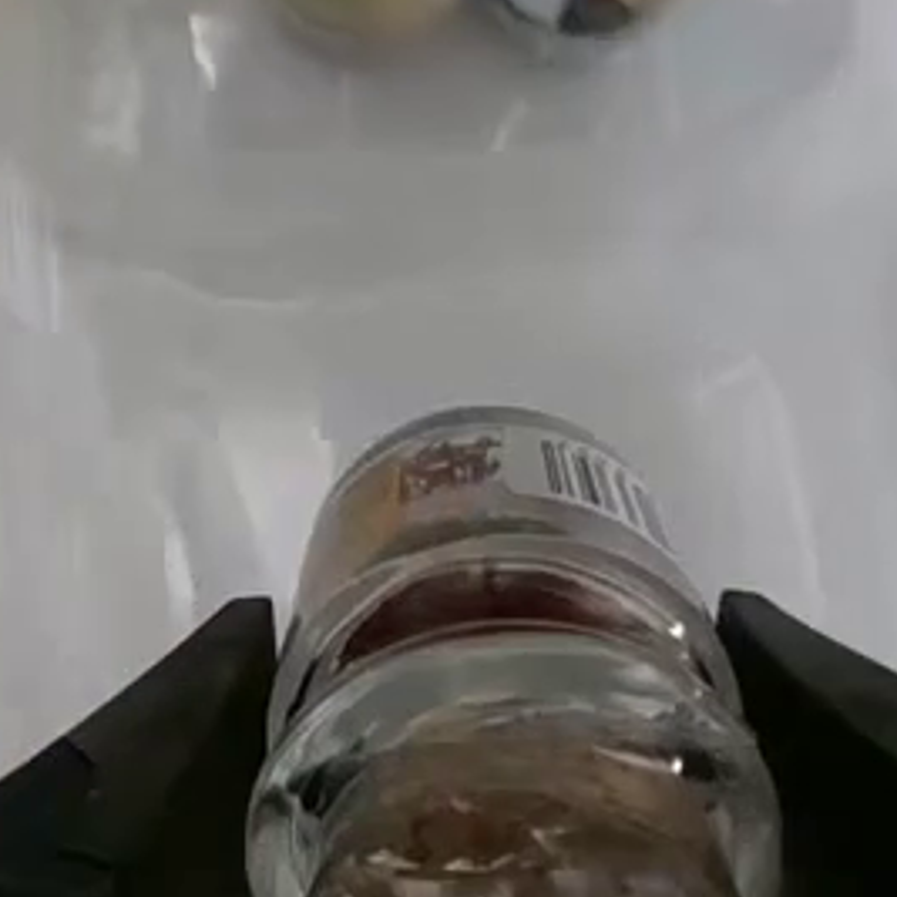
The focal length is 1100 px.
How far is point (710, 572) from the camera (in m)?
0.291
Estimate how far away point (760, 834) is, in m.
0.081
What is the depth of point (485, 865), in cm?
7.7
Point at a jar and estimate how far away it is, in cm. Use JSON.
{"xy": [508, 824], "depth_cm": 7.6}
